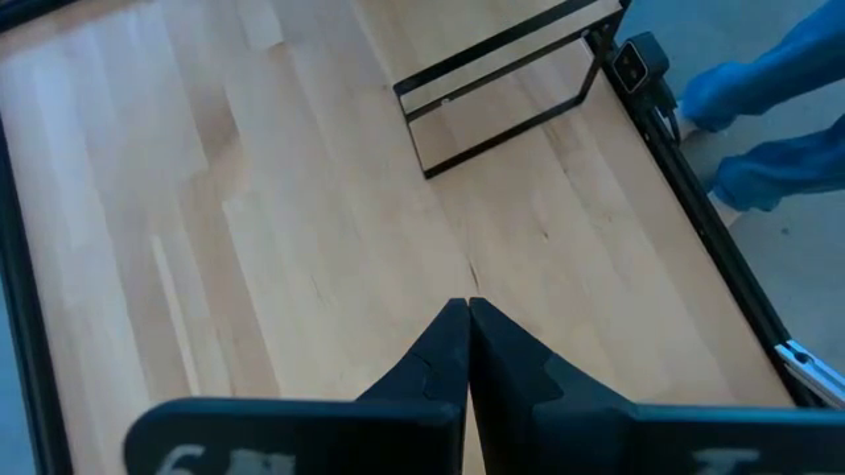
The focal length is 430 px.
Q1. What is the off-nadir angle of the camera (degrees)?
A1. 14°

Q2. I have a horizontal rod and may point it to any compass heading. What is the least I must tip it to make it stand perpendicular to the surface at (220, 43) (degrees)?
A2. 90°

